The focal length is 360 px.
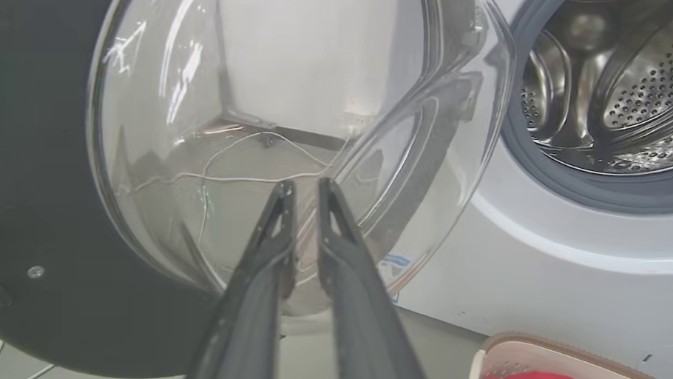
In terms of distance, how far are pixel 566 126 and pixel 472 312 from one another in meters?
0.471

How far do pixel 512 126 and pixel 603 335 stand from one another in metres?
0.368

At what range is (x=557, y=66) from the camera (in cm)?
75.0

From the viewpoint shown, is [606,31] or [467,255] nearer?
[467,255]

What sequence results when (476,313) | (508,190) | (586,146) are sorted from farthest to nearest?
(586,146)
(476,313)
(508,190)

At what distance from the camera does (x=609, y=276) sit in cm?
52.0

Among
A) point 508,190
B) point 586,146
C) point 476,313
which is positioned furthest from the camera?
point 586,146

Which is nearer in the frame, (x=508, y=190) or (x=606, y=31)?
(x=508, y=190)

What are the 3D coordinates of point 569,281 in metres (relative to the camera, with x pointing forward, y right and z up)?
(0.546, 0.335, -0.132)

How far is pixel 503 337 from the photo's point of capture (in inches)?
20.33

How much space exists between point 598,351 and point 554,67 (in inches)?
20.86

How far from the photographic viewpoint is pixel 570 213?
511 mm

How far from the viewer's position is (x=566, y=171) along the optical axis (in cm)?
49.2

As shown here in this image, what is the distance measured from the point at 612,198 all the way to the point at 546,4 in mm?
264

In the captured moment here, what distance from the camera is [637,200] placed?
0.475 metres

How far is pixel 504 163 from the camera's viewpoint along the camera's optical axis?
0.506 m

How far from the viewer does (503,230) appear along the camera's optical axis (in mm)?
537

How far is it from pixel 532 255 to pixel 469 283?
0.359 ft

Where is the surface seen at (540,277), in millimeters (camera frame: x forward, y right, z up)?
(559, 300, -129)

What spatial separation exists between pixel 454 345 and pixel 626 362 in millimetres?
257

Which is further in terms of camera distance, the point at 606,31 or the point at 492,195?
the point at 606,31

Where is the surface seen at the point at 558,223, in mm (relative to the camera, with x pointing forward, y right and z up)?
(522, 307, -46)

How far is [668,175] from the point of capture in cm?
47.9
